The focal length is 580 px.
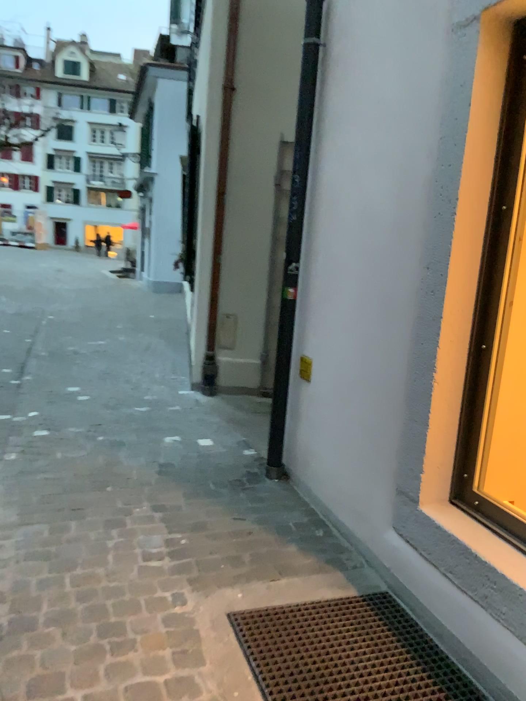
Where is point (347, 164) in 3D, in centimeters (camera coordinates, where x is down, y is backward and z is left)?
(-85, -275, -41)

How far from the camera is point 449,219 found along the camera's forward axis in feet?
6.62

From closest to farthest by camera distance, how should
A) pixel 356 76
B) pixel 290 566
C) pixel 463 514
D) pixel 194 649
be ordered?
pixel 194 649 → pixel 463 514 → pixel 290 566 → pixel 356 76

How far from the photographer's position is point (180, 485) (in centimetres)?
311

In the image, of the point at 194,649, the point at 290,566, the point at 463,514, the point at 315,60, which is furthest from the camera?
the point at 315,60

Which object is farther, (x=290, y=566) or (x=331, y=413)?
(x=331, y=413)

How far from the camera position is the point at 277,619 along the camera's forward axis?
203 cm

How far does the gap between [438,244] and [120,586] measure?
1.70 m

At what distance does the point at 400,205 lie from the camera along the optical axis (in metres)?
2.32

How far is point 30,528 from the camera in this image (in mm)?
2547

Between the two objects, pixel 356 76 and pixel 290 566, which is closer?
pixel 290 566

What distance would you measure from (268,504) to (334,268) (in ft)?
4.06

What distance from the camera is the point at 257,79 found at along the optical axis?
4676mm

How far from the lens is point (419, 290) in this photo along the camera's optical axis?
85.4 inches

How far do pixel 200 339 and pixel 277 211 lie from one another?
1.26 m

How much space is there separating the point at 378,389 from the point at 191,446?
164 centimetres

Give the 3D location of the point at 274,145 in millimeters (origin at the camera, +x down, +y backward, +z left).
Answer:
(-1621, -4754, -98)

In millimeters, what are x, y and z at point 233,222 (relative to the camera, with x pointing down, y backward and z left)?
(-1004, -4812, 241)

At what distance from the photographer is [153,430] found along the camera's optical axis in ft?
12.9

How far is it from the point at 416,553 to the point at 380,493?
11.9 inches

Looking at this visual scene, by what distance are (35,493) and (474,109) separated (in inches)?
102

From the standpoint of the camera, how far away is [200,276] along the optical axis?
484 centimetres
